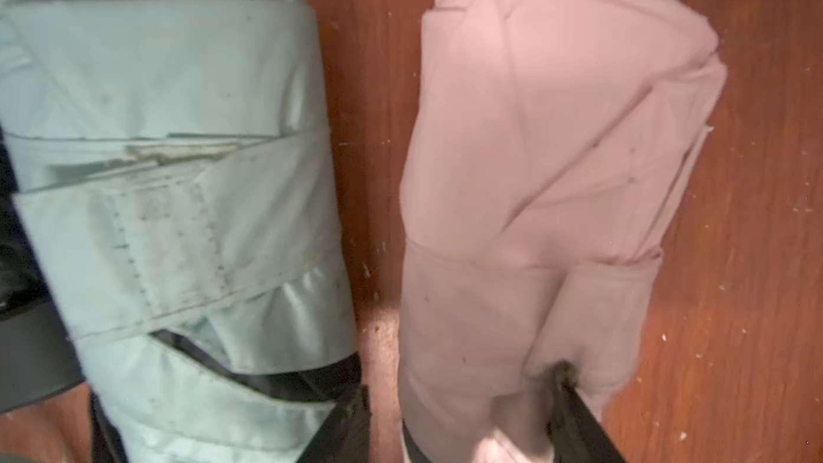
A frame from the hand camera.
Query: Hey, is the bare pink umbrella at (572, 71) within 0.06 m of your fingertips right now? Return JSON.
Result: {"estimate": false}
